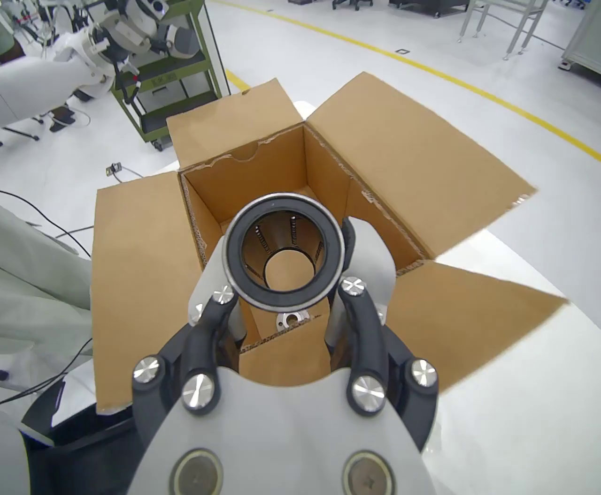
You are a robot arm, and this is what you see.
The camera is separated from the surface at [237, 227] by 3.7 in.
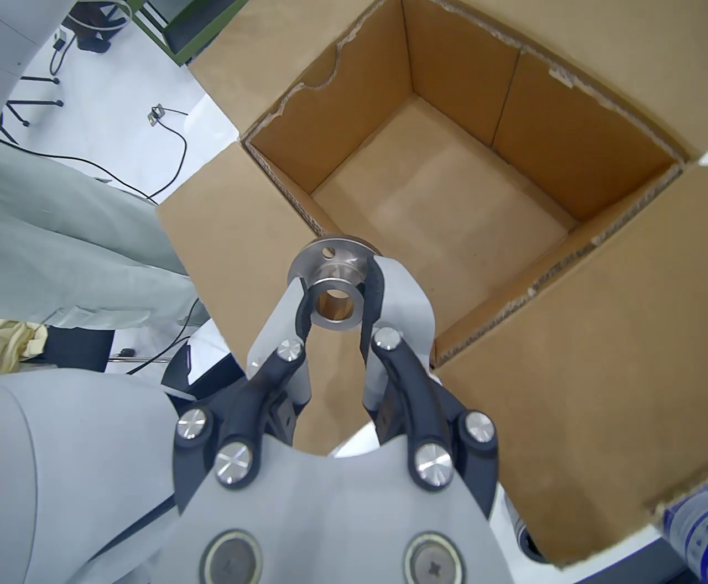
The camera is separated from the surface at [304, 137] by 12.9 in.
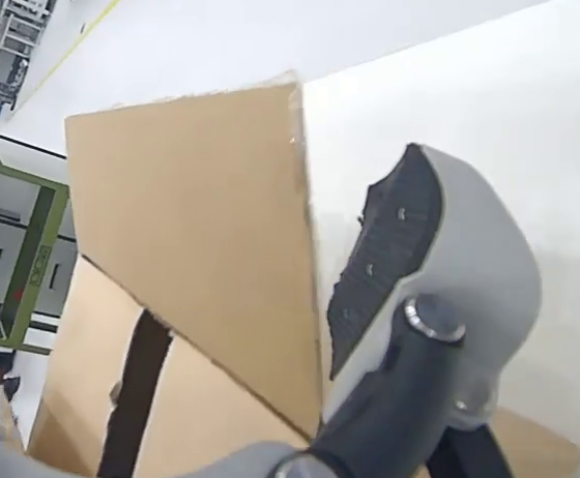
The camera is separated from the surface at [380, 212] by 4.0 in.
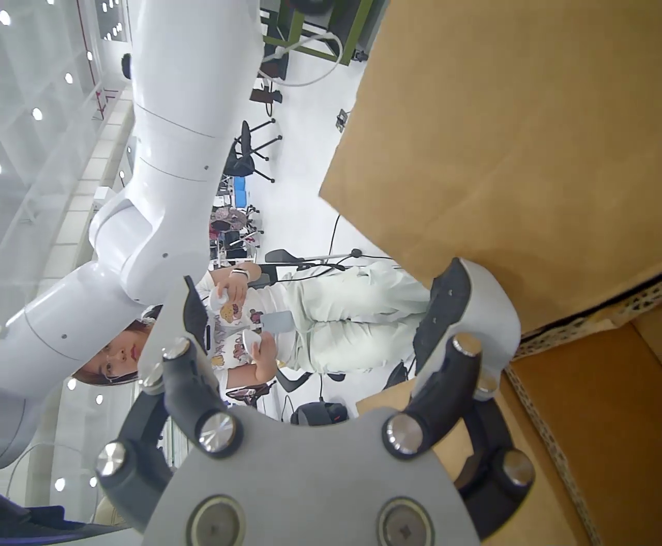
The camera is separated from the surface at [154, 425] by 2.8 in.
